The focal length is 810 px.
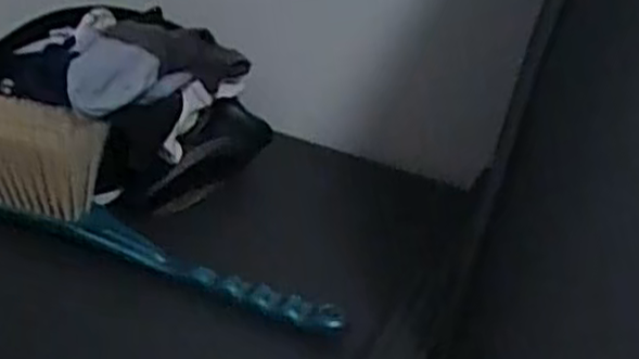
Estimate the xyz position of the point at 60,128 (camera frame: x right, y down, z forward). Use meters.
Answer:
(-0.189, -0.037, 0.583)

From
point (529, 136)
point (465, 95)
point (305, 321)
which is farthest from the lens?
point (465, 95)

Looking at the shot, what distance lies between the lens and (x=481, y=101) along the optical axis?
1.106 meters

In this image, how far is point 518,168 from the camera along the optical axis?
0.473 metres

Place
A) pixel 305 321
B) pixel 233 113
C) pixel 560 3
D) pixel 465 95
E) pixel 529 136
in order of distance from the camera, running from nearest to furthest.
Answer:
pixel 560 3
pixel 529 136
pixel 305 321
pixel 233 113
pixel 465 95

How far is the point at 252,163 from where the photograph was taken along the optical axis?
731mm

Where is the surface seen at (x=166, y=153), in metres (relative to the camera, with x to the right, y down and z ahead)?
(-0.126, -0.022, 0.663)

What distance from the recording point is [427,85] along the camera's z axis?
1.101m

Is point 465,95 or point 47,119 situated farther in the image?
point 465,95

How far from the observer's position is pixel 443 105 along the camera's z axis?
115.0cm

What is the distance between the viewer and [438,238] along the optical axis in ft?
2.205

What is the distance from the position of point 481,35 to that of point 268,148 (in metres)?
0.347

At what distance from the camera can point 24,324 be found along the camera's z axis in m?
0.661

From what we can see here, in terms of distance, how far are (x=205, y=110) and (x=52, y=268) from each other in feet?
0.638

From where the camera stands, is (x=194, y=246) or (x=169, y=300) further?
(x=194, y=246)

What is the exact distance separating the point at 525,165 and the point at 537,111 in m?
0.039

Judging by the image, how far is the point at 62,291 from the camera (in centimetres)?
64.3

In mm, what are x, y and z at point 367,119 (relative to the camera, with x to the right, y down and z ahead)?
(67, -85, 1165)

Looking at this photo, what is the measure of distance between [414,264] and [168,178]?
0.222 metres

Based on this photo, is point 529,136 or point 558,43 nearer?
point 558,43

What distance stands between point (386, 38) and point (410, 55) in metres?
0.059

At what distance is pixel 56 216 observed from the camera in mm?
609

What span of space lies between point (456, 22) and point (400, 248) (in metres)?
0.356
